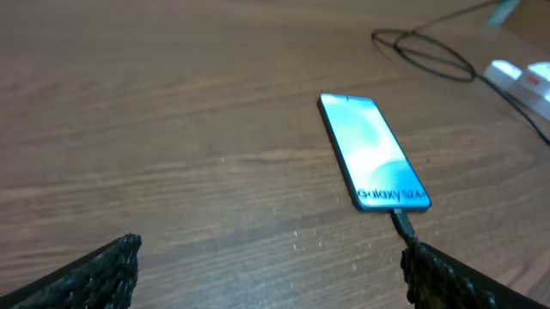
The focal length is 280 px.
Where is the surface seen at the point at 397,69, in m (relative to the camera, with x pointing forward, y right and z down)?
(0.455, 0.199, -0.141)

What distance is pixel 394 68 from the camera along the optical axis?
17.94 inches

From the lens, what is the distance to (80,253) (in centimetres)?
16.8

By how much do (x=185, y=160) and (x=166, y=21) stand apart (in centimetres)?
26.4

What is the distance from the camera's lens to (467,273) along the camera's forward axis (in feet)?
0.228

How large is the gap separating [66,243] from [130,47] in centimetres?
24.7

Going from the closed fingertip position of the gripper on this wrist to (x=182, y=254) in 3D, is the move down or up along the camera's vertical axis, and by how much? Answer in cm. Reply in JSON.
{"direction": "down", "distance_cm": 3.1}

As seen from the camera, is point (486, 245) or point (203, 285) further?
point (486, 245)

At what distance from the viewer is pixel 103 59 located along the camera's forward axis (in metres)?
0.303

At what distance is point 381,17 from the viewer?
0.628 meters

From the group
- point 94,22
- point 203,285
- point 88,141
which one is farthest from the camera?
point 94,22

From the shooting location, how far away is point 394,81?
42.3 centimetres

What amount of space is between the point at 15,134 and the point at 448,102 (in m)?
0.506

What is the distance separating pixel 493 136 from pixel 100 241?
0.462 meters

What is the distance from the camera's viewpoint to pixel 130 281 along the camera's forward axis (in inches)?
3.61

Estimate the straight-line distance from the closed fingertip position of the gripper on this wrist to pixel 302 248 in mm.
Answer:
115

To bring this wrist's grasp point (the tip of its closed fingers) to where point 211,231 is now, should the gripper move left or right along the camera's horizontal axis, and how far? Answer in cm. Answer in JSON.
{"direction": "left", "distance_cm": 4.4}

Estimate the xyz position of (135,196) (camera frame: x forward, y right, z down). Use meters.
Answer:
(0.202, -0.102, 0.030)

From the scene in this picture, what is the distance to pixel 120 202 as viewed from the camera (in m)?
0.196

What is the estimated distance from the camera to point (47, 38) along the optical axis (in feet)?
1.011

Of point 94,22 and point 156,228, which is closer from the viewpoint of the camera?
point 156,228

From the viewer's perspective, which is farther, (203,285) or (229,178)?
(229,178)

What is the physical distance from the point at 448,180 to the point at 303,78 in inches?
8.18

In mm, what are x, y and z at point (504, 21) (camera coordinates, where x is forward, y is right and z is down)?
(832, 689, -401)

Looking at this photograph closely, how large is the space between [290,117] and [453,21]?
0.708 metres

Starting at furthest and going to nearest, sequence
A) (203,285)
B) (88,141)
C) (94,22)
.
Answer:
(94,22) → (88,141) → (203,285)

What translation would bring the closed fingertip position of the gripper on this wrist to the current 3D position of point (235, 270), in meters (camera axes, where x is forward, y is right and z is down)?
(0.087, -0.025, 0.042)
